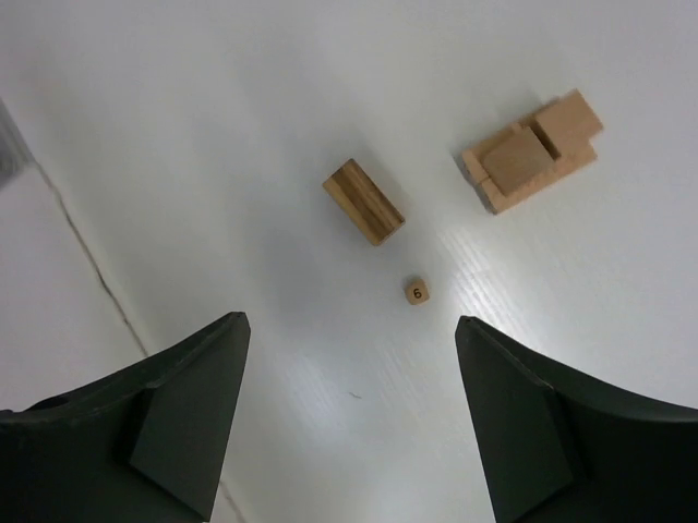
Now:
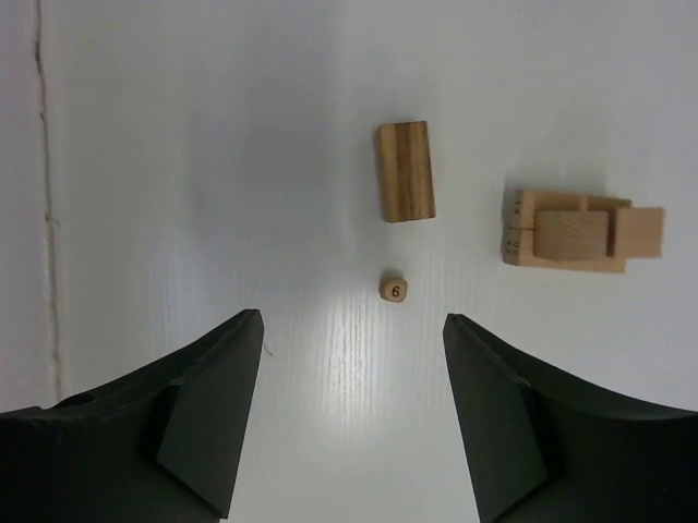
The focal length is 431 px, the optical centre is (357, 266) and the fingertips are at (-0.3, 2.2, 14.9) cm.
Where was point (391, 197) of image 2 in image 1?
[363, 228]
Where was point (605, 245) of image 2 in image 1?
[546, 152]
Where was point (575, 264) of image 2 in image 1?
[537, 182]
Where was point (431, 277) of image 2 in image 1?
[441, 263]
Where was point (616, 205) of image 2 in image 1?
[536, 114]
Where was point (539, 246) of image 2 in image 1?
[502, 187]
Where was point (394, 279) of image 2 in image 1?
[410, 285]
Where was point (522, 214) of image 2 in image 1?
[471, 171]
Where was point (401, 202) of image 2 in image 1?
[372, 226]
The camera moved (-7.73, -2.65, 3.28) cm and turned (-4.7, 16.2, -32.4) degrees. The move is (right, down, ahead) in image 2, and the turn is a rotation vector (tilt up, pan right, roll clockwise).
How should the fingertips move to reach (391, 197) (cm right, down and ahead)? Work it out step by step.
Match in image 1: (363, 228)
Lens distortion: small
Corrected for the turn = (363, 228) rotated by (4.7, -16.2, 32.4) degrees = (275, 167)
Parallax in x = 275 - 391 = -116 px
Pixels from centre = 275 - 357 = -82 px
Depth = (focal length * move right - pixels from centre * move ahead) / parallax = (431 * (-7.73) - (-82) * 3.28) / (-116) = (-3331.63 - (-268.96)) / (-116) = -3062.67 / (-116) = 26.4 cm
Right of the camera = (x - centre x) * depth / focal length = (391 - 357) * 26.4 / 431 = 2.1 cm
Down from the camera = (y - centre y) * depth / focal length = (197 - 266) * 26.4 / 431 = -4.2 cm
Offset = (right, down, depth) - fingertips = (2.1, -4.2, 26.4) - (-0.3, 2.2, 14.9) = (2.4, -6.4, 11.5) cm
Would closing now pinch that exact spot? no
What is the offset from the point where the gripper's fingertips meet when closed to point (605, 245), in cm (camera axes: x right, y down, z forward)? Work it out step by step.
Match in image 1: (546, 152)
Lens distortion: small
Corrected for the turn = (546, 152) rotated by (4.7, -16.2, 32.4) degrees = (458, 206)
Parallax in x = 458 - 605 = -147 px
Pixels from centre = 458 - 357 = 101 px
Depth = (focal length * move right - pixels from centre * move ahead) / parallax = (431 * (-7.73) - 101 * 3.28) / (-147) = (-3331.63 - 331.28) / (-147) = -3662.91 / (-147) = 24.9 cm
Right of the camera ≈ 14.6 cm
Down from the camera ≈ -1.2 cm
Offset = (right, down, depth) - fingertips = (14.6, -1.2, 24.9) - (-0.3, 2.2, 14.9) = (14.9, -3.4, 10.0) cm
Would closing now pinch that exact spot? no
